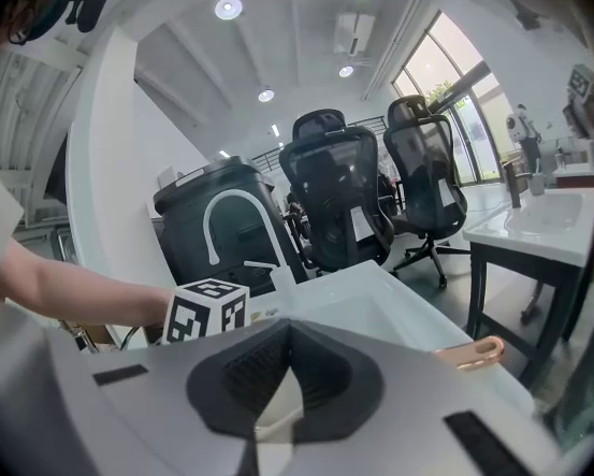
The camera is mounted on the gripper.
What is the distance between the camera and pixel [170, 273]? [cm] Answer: 55.7 cm
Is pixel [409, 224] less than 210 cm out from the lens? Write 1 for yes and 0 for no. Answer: 1
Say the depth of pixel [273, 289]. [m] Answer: 0.660 m
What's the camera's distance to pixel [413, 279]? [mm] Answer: 1014 mm
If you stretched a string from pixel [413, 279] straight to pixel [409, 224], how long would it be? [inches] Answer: 17.5 in
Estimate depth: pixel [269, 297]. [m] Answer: 0.485 m
